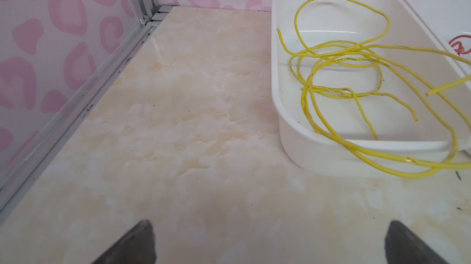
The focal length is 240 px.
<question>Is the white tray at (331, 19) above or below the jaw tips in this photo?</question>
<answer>above</answer>
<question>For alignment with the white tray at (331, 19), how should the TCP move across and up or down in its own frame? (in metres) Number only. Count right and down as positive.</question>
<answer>[0.10, -0.03]</answer>
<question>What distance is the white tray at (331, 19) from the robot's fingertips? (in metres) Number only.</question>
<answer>0.31</answer>
